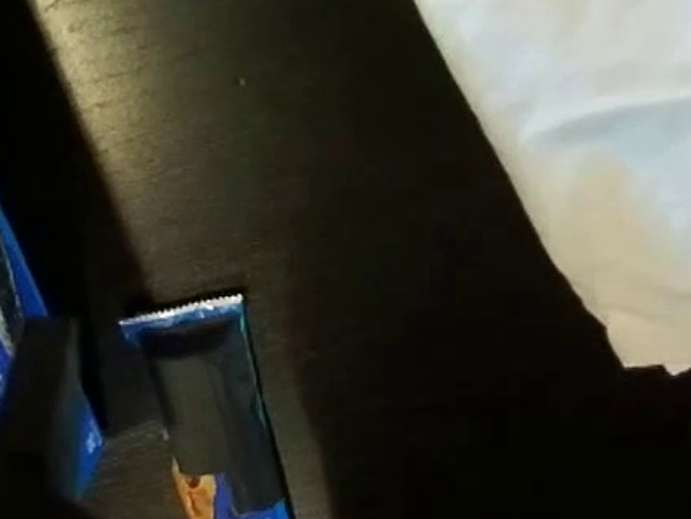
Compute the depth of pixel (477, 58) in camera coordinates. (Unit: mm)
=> 422 millimetres
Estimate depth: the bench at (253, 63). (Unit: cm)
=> 43.6 centimetres
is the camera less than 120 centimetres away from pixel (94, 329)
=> yep
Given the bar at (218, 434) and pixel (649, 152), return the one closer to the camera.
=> pixel (649, 152)
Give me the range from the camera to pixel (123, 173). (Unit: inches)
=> 17.9 inches
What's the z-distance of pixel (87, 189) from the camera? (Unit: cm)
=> 45.8 centimetres
